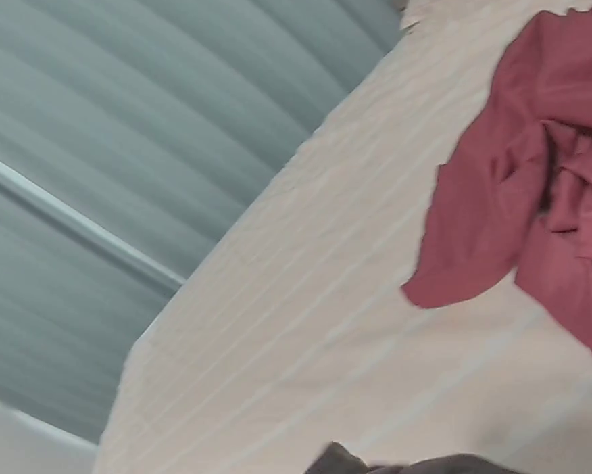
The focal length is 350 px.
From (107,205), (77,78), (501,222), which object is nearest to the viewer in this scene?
(501,222)

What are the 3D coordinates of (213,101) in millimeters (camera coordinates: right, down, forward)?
(-294, -504, 1258)

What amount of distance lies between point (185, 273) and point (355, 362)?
130.0 centimetres

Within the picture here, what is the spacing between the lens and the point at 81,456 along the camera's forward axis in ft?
5.974

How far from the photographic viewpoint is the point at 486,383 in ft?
0.801

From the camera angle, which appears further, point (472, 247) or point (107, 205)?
point (107, 205)

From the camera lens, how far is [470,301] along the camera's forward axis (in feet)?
1.006

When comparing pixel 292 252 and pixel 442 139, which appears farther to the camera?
pixel 292 252

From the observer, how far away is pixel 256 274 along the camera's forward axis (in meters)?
0.739

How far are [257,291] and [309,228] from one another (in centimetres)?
15.8

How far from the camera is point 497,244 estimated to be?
0.879 ft

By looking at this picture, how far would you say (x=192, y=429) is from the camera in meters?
0.533

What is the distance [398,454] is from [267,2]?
1.357 meters

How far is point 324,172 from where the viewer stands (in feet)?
2.563

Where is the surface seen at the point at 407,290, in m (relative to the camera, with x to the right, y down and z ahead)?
(0.106, 0.048, 0.323)

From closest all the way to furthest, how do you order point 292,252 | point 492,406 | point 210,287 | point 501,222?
point 492,406
point 501,222
point 292,252
point 210,287

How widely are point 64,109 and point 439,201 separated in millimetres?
1356

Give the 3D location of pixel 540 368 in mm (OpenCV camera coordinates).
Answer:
(184, 88, 219)

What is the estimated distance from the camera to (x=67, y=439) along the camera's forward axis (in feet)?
5.994

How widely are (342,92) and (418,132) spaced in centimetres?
84.7

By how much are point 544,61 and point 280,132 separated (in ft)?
3.726

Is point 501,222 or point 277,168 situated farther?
point 277,168

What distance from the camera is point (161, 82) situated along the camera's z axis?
1.195 meters
